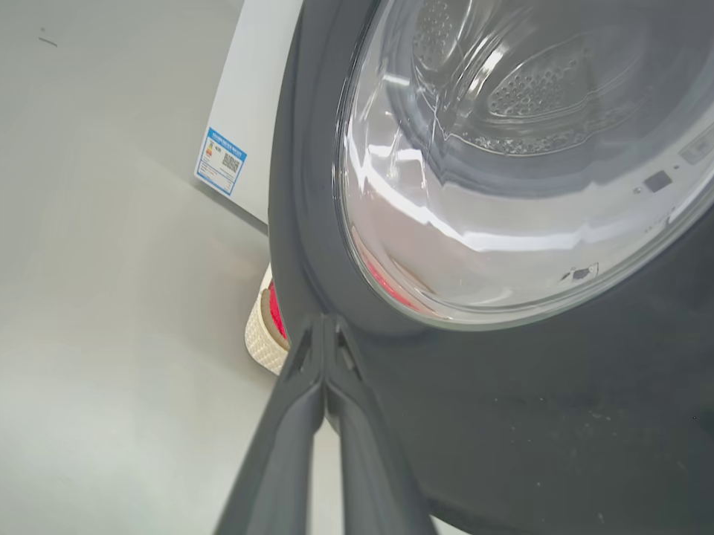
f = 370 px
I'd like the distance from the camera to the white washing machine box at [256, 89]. Its depth is about 42.5 centimetres.
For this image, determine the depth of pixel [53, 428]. Its depth is about 36.1 centimetres.
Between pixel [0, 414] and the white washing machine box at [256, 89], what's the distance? 46.0 centimetres or so.
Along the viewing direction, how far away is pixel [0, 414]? Its depth is about 33.6 centimetres.
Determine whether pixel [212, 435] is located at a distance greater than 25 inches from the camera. nope
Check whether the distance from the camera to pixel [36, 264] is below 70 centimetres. yep
